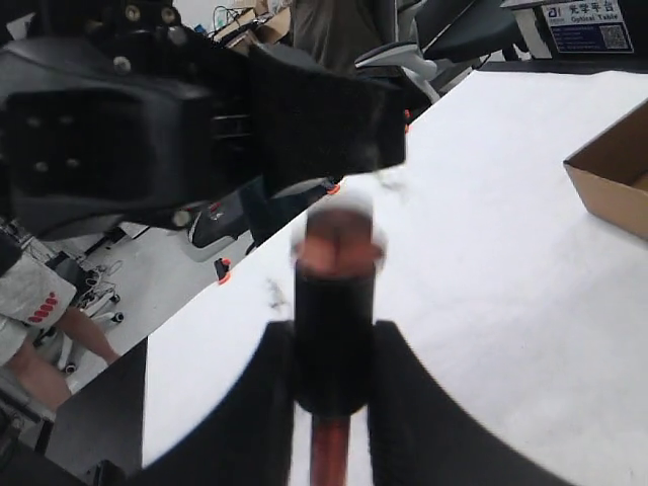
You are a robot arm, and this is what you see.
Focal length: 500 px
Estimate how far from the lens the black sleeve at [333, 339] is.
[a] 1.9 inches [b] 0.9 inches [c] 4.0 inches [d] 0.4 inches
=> [c] 4.0 inches
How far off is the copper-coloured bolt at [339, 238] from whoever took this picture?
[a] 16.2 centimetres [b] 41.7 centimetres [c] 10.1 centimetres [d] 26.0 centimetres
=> [c] 10.1 centimetres
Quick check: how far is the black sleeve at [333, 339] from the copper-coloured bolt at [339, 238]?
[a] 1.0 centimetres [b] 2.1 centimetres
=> [b] 2.1 centimetres
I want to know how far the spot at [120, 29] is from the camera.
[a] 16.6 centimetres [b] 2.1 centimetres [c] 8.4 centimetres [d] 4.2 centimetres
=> [a] 16.6 centimetres
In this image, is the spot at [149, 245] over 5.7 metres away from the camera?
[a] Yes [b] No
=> [b] No
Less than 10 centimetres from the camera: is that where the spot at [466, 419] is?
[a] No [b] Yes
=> [b] Yes
